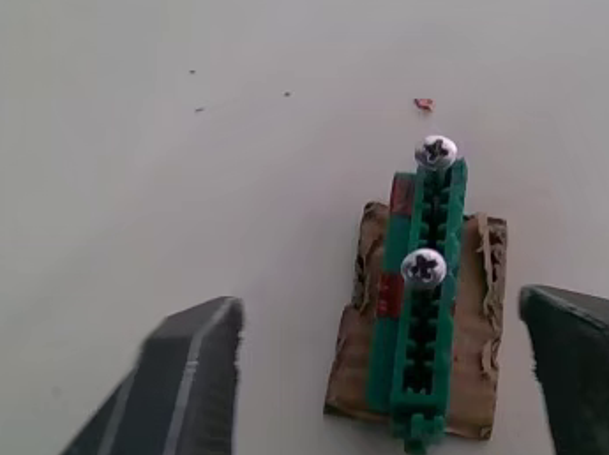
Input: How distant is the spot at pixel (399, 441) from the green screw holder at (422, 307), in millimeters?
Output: approx 26 mm
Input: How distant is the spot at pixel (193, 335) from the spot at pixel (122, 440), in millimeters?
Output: approx 17 mm
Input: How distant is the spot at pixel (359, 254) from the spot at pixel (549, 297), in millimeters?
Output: approx 49 mm
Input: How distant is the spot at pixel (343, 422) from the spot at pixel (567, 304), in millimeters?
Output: approx 55 mm
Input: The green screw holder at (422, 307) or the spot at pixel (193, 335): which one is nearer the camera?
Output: Should be the spot at pixel (193, 335).
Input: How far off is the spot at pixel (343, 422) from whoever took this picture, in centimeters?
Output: Depth: 12.7 cm.
